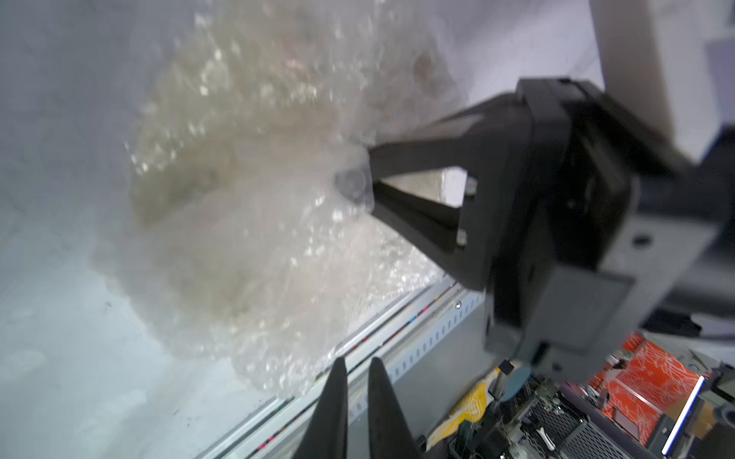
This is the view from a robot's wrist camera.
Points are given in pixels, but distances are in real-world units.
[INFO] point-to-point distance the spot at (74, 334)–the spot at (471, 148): 16.4 centimetres.
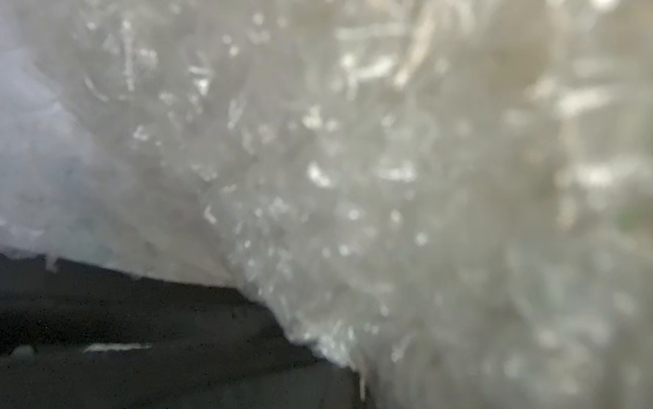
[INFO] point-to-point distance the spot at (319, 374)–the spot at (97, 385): 3.6 centimetres.
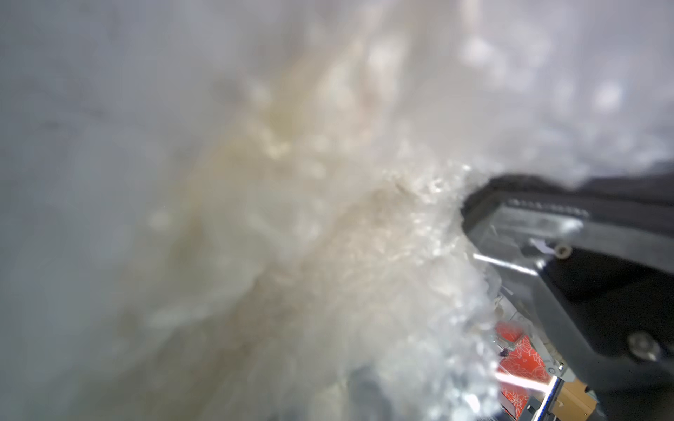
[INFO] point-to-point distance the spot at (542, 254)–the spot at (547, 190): 1.8 centimetres.
